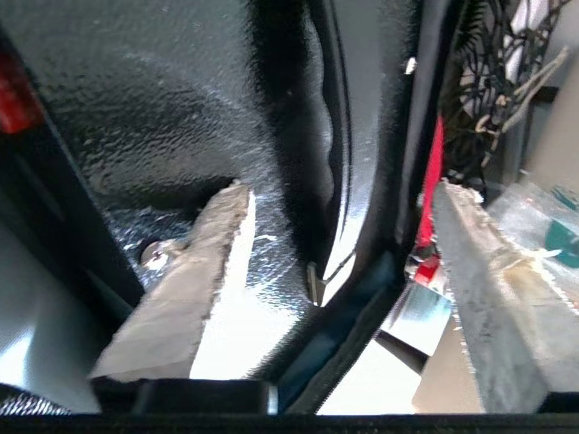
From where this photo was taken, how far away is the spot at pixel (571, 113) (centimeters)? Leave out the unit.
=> 65.5
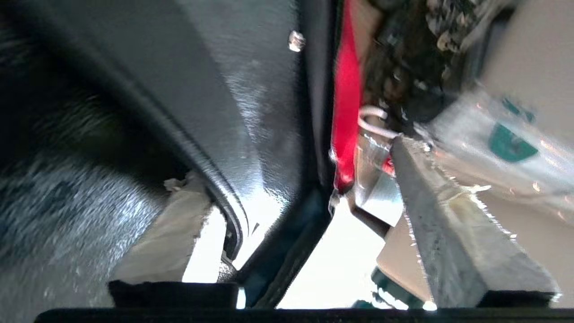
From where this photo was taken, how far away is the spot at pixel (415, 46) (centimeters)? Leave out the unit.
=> 50.7
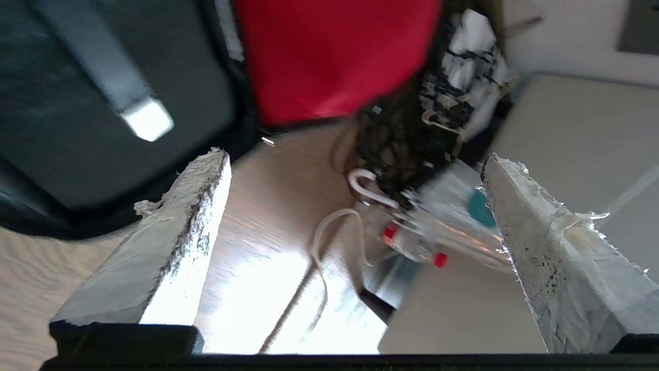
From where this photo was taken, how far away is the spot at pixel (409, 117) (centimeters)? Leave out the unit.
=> 75.8
